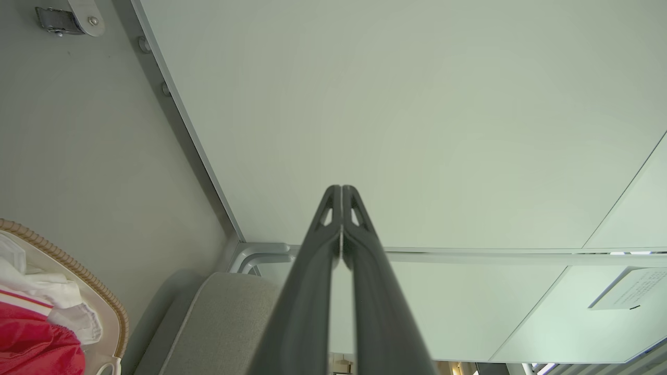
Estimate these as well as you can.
The point at (558, 242) is further than the point at (93, 333) by how much in inches?
16
From where this photo was taken, how far away is the point at (557, 162) in inches?
23
How far does the point at (473, 199) sit from the point at (196, 356) in inches?
29
